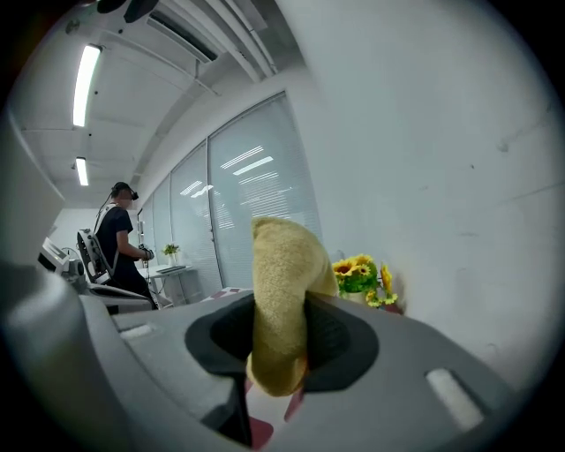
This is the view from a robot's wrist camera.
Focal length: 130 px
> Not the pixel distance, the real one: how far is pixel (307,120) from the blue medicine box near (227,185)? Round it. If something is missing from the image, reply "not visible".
not visible
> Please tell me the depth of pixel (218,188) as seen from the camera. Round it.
Roughly 1.29 meters.
